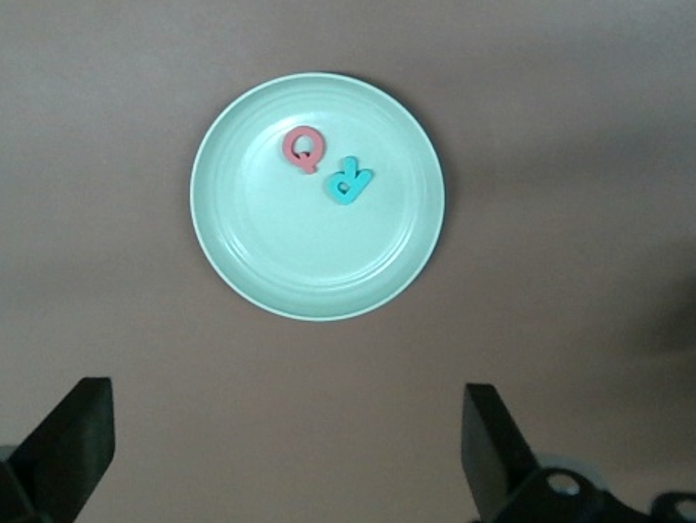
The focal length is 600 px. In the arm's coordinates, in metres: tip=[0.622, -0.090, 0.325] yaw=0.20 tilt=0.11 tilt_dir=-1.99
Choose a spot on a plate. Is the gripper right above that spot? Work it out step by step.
Plate: at (316, 189)
Going straight down, the gripper lands at: (338, 195)
Error right in the image ≈ -0.019 m
Error up in the image ≈ 0.004 m
Image right, in the arm's axes = (cos(yaw), sin(yaw)) = (cos(0.20), sin(0.20)) = (0.980, 0.199)
Image up, in the arm's axes = (-sin(yaw), cos(yaw)) = (-0.199, 0.980)
Move = error right × image right + error up × image up = -0.019 × (0.980, 0.199) + 0.004 × (-0.199, 0.980) = (-0.019, 0.000) m
Target = tip + move = (0.622, -0.090) + (-0.019, 0.000) = (0.603, -0.090) m
Length of the move = √((-0.019)² + 0.000²) = 0.019 m
Lined up (within 0.02 m)? 0.019 < 0.02, so yes
